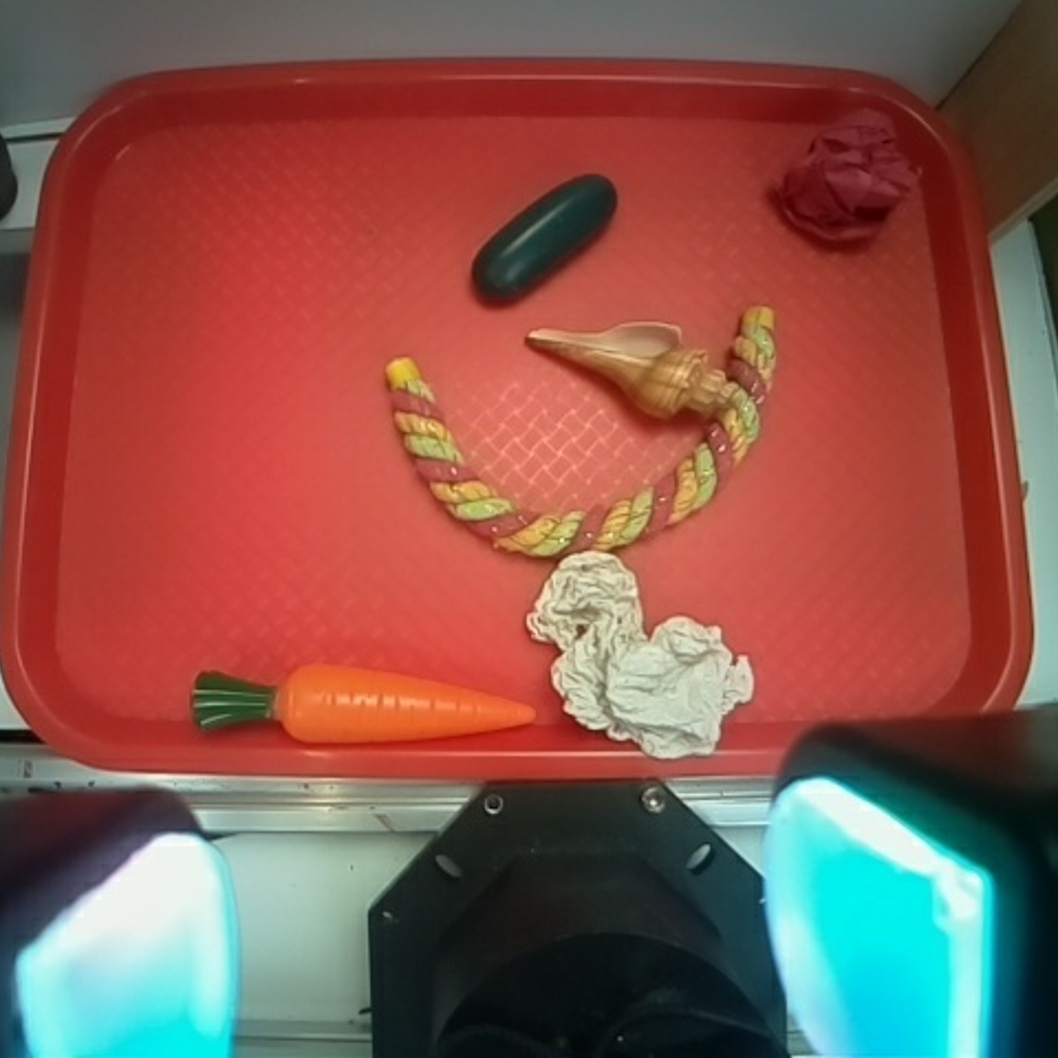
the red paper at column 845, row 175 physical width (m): 0.052
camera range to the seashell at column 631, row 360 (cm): 28.8
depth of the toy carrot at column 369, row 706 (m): 0.269
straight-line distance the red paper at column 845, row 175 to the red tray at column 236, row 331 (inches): 10.2
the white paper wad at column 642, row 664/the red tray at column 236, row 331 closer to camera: white paper wad
